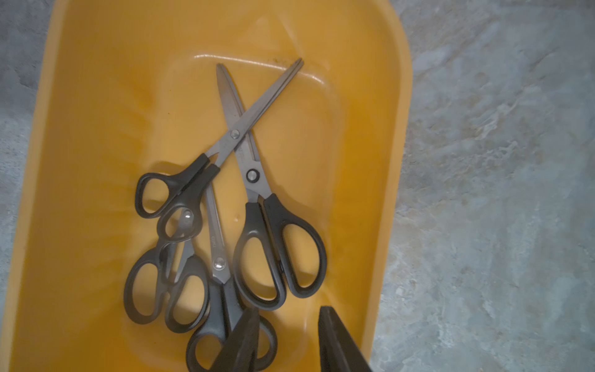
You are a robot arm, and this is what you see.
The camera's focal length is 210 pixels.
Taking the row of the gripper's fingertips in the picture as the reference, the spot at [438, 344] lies below it.
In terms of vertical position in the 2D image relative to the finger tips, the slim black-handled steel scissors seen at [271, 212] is further up.
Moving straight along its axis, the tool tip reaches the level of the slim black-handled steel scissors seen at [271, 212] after 7.2 centimeters.
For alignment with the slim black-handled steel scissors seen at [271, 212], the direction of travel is left.
